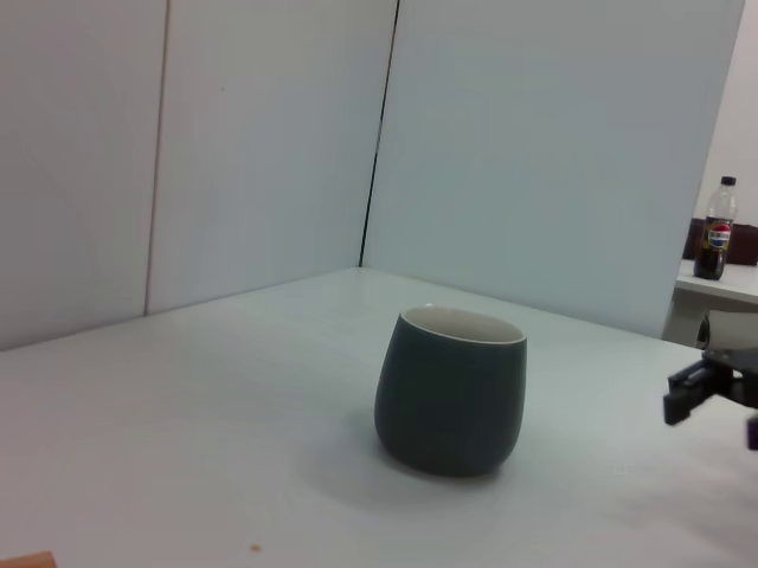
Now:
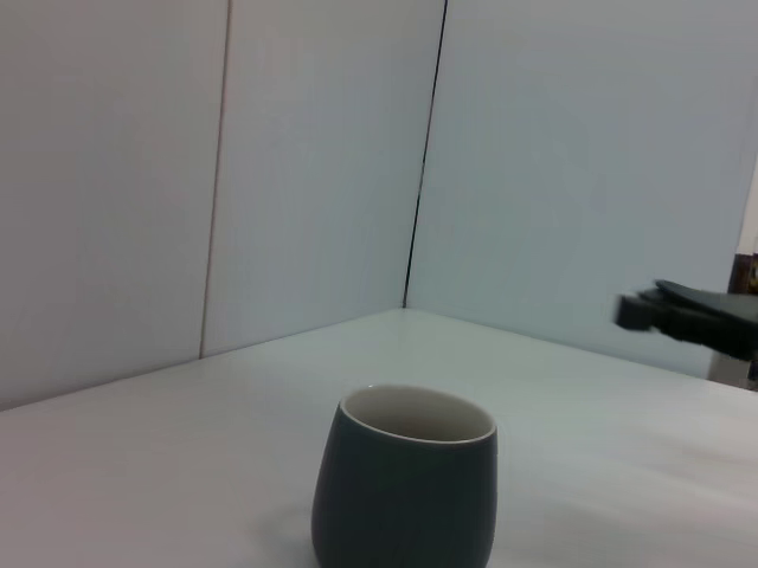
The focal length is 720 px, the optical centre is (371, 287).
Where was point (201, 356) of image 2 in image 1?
[146, 314]
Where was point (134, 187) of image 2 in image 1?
[69, 131]
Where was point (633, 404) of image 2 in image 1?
[588, 362]
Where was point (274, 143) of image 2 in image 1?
[222, 89]
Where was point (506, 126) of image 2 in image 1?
[466, 79]
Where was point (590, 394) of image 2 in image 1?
[546, 353]
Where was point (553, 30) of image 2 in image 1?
out of view
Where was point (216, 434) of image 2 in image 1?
[160, 394]
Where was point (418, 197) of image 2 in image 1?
[376, 152]
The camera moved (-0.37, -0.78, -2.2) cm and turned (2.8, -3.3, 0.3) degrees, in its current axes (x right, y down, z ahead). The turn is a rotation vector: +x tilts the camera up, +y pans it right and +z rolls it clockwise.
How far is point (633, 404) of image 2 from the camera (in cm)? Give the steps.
Match in image 1: (588, 362)
Lens distortion: small
Without the rotation = (588, 362) rotated by (-2.8, 3.3, -0.3) degrees = (636, 398)
Disparity in y = 398 - 404 = -6 px, too small to triangulate
Depth: about 70.9 cm
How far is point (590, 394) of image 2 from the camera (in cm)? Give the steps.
Match in image 1: (546, 353)
Lens distortion: small
Without the rotation = (546, 353) rotated by (-2.8, 3.3, -0.3) degrees = (592, 389)
Disparity in y = 389 - 394 = -5 px, too small to triangulate
Depth: about 72.5 cm
